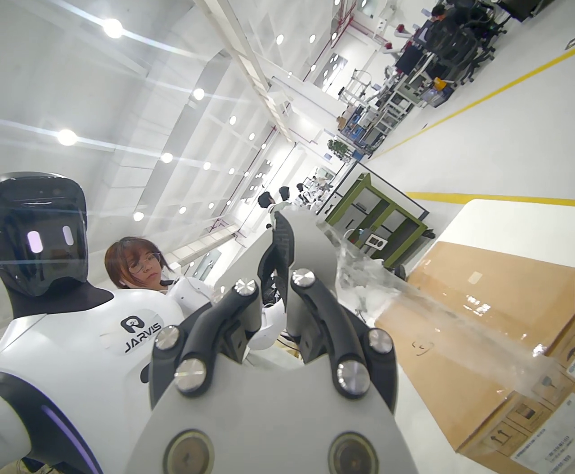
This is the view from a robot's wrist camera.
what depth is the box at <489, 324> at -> 25.7 cm
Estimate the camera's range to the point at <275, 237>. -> 11.4 cm
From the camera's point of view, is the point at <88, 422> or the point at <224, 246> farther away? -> The point at <224, 246>
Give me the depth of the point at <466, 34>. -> 245.3 cm
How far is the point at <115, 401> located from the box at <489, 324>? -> 51.0 cm
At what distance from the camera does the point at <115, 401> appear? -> 27.3 cm
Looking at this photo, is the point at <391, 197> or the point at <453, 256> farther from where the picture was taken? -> The point at <391, 197>
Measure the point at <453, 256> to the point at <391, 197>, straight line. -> 156.7 cm
